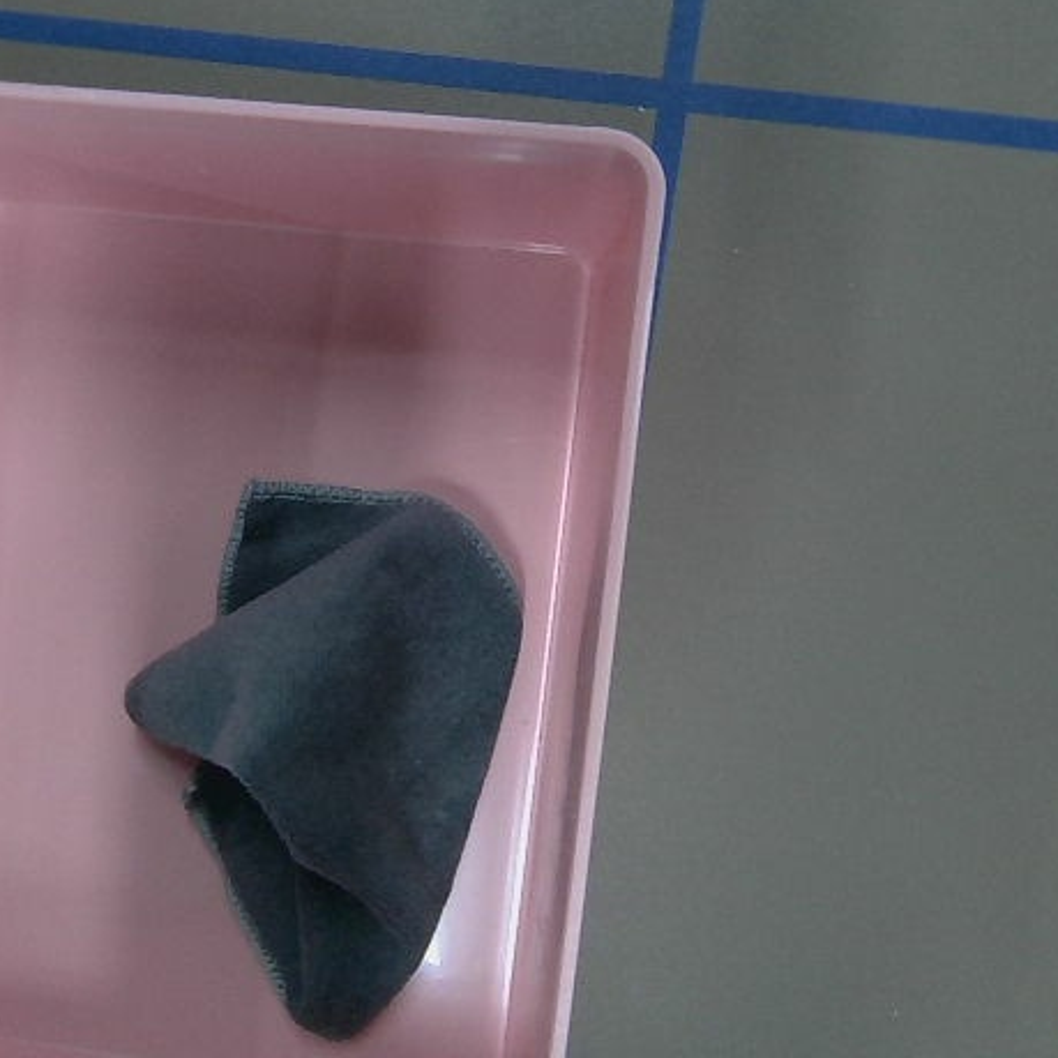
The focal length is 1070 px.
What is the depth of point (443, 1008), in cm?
38.2
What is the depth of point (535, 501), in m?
0.37
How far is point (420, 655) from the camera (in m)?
0.35
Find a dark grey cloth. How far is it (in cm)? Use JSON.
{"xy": [344, 738], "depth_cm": 33.3}
